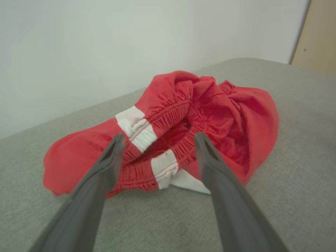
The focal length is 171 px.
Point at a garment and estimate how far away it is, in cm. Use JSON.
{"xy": [231, 115], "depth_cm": 18.8}
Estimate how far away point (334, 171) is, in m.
0.172
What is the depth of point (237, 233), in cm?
5.8
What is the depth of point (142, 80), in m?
0.574
